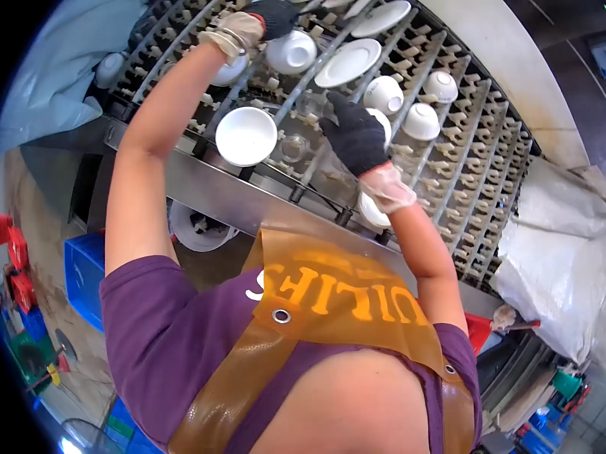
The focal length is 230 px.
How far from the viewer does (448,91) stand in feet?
1.316

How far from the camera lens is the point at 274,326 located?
175mm

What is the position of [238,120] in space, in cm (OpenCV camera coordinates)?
(-10.3, -15.9, 31.7)

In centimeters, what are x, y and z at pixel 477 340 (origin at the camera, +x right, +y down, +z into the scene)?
(69.4, 48.4, 67.4)

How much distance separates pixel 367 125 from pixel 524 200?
0.706 meters

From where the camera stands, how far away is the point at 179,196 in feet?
1.200

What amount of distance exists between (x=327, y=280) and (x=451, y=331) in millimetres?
168

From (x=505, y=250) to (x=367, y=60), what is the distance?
67.8 centimetres

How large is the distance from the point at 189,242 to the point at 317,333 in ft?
3.235

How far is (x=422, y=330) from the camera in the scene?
0.660 feet

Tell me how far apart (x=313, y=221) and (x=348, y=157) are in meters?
0.133

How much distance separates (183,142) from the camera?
0.364 metres

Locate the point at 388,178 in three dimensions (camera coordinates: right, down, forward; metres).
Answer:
(0.122, -0.071, 0.316)

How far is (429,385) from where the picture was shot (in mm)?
143

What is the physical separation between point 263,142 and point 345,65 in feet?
0.743

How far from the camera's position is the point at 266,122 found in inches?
13.10

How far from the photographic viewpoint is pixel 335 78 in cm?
36.7

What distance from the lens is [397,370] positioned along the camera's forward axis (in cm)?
15.0
